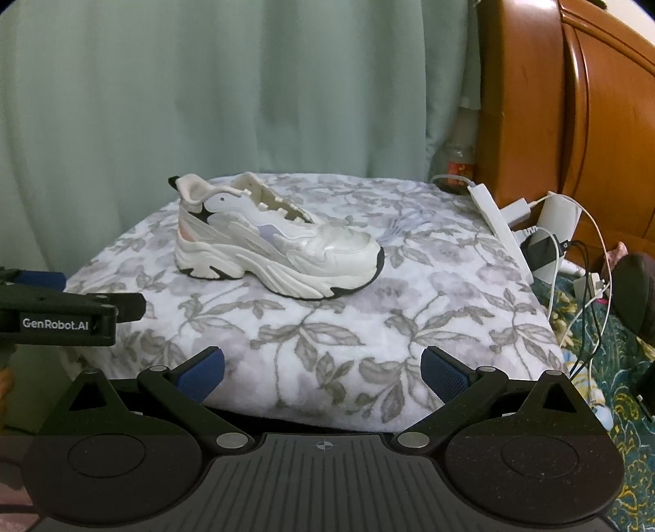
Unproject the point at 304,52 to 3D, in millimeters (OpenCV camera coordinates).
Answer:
(-40, -483, 520)

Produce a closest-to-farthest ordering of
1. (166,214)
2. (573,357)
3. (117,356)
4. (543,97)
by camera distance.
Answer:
(117,356), (573,357), (543,97), (166,214)

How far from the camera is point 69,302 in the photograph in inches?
4.60

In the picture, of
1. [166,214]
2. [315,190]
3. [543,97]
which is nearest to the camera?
[543,97]

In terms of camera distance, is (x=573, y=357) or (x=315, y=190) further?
(x=315, y=190)

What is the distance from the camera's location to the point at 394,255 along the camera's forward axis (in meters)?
0.378

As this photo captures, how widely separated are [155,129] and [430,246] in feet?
1.982

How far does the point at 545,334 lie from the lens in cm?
24.9

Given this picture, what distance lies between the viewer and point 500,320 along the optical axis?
0.272 metres

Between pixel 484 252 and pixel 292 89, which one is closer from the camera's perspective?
pixel 484 252

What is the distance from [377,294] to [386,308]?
23mm

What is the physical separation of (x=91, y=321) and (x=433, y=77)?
68.0 cm

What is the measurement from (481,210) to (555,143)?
21.5 centimetres

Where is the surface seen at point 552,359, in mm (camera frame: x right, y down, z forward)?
(215, 74, 221)

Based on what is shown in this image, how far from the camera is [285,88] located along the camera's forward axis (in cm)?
58.5

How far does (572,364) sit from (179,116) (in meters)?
0.898

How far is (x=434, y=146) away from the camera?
1.989 ft

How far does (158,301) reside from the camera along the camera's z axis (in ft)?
1.011

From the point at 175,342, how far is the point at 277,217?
15.4 centimetres

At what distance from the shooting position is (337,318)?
0.283 meters

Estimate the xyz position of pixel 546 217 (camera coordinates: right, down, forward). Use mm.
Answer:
(379, -107, 412)

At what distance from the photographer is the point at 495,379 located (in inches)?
3.15
